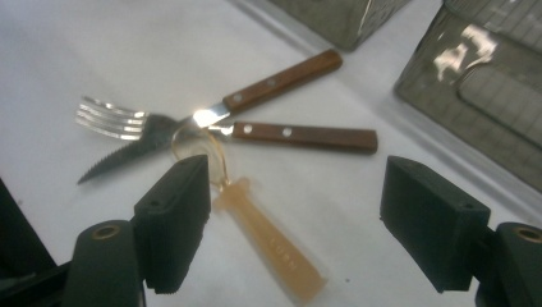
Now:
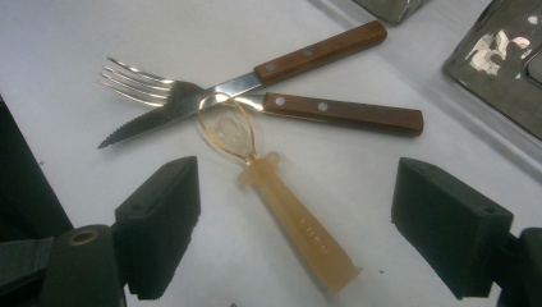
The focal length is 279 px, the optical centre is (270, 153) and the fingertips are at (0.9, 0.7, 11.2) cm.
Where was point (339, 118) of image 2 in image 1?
[302, 141]
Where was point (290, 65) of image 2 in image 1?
[256, 95]
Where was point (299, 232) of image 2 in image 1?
[270, 251]
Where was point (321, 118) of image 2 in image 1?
[286, 142]
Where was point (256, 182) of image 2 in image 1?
[229, 206]
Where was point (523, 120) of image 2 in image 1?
[464, 134]
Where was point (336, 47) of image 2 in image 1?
[297, 76]
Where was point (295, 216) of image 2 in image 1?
[266, 236]
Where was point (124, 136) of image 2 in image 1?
[102, 171]
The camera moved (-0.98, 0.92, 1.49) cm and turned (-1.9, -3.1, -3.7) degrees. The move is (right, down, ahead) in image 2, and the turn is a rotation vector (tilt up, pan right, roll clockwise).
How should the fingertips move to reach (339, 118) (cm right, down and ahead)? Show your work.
Same point in image 1: (302, 141)
Lens distortion: small
Corrected for the turn = (302, 141) rotated by (1.9, 3.1, 3.7) degrees = (318, 134)
Shift in x = 318 - 339 = -21 px
Pixels from centre = 318 - 270 = 48 px
Depth = (focal length * move right - pixels from centre * move ahead) / shift = (279 * (-0.98) - 48 * 1.49) / (-21) = (-273.42 - 71.52) / (-21) = -344.94 / (-21) = 16.4 cm
Right of the camera = (x - centre x) * depth / focal length = (339 - 270) * 16.4 / 279 = 4.1 cm
Down from the camera = (y - centre y) * depth / focal length = (118 - 153) * 16.4 / 279 = -2.1 cm
Offset = (right, down, depth) - fingertips = (4.1, -2.1, 16.4) - (0.9, 0.7, 11.2) = (3.2, -2.8, 5.2) cm
Between the fingers? no
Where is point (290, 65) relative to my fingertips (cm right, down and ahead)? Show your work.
Same point in image 1: (256, 95)
Lens distortion: small
Corrected for the turn = (256, 95) rotated by (1.9, 3.1, 3.7) degrees = (275, 85)
Shift in y = 85 - 65 = 20 px
Pixels from centre = 85 - 153 = -68 px
Depth = (focal length * move down - pixels from centre * move ahead) / shift = (279 * 0.92 - (-68) * 1.49) / 20 = (256.68 - (-101.32)) / 20 = 358 / 20 = 17.9 cm
Right of the camera = (x - centre x) * depth / focal length = (290 - 270) * 17.9 / 279 = 1.3 cm
Down from the camera = (y - centre y) * depth / focal length = (65 - 153) * 17.9 / 279 = -5.6 cm
Offset = (right, down, depth) - fingertips = (1.3, -5.6, 17.9) - (0.9, 0.7, 11.2) = (0.4, -6.3, 6.7) cm
Between the fingers? no
